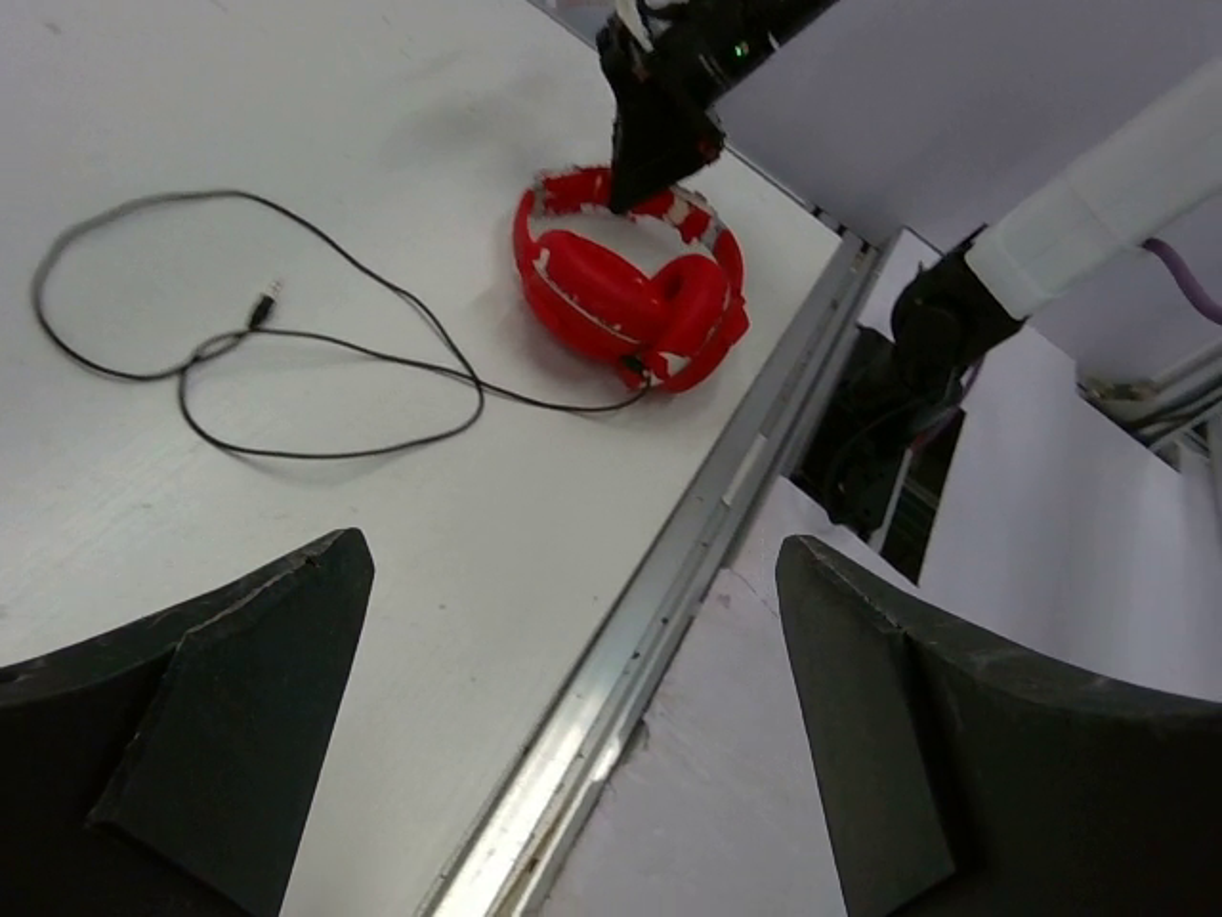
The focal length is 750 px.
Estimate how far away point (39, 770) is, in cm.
6.5
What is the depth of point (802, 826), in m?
0.377
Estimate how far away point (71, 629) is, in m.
0.298
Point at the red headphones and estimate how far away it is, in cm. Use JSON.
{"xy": [669, 325], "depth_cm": 44.1}
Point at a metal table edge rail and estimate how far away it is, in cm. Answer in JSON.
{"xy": [503, 874], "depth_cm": 31.4}
